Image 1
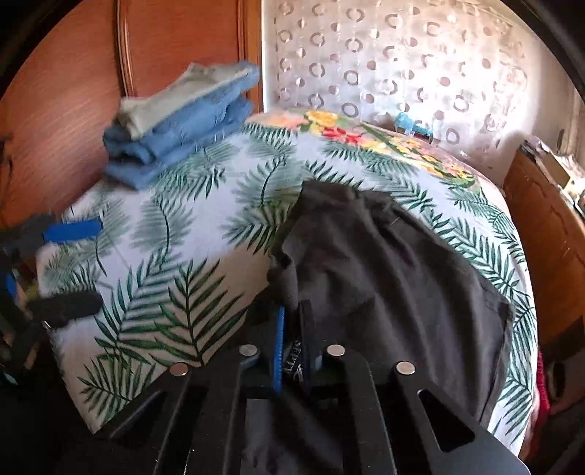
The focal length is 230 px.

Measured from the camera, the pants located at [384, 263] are 0.167 m away.
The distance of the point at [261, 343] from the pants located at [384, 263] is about 0.119 m.
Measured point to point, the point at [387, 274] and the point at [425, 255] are 0.054 m apart.
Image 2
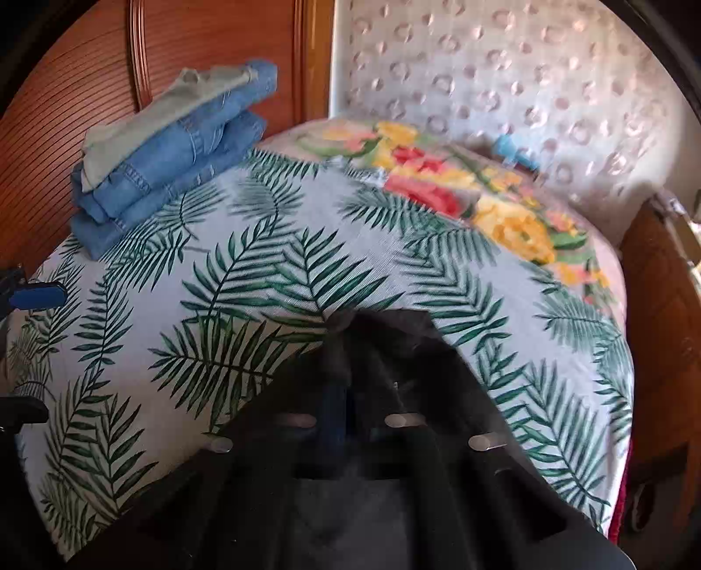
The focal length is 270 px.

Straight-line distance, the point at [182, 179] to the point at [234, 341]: 0.180 m.
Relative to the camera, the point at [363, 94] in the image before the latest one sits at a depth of 1.556 m.
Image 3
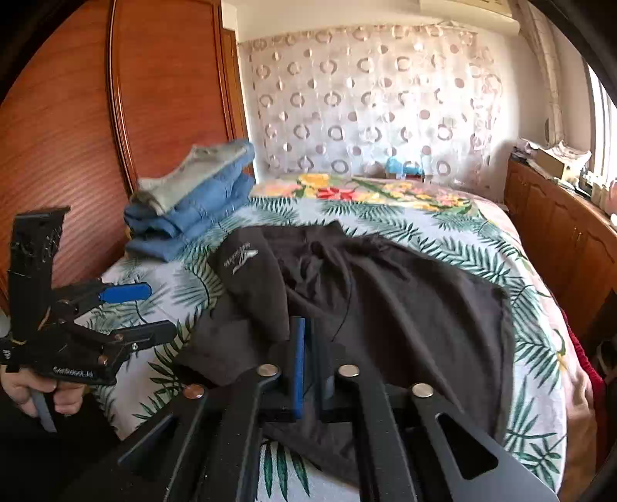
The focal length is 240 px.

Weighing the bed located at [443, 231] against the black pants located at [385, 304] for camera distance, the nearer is the black pants.
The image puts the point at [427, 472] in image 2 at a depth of 0.059 m.
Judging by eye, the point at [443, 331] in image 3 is 0.185 m from the camera.
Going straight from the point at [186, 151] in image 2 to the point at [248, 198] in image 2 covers 0.076 m.
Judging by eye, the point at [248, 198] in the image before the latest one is 0.223 m from the camera.
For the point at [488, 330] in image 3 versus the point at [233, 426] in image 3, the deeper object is the point at [488, 330] in image 3.
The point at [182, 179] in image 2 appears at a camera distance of 0.210 m.
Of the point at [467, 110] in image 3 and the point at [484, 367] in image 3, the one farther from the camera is the point at [467, 110] in image 3.
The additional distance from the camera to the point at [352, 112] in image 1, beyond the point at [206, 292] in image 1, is 1.541 m.
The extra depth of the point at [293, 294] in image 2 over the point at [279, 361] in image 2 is 0.026 m.
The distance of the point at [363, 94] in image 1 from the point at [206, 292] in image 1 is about 2.054 m.
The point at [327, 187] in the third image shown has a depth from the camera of 1.235 m.
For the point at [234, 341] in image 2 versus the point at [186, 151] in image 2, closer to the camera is the point at [234, 341] in image 2.
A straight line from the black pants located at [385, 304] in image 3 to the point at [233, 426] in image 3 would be 0.178 m long.
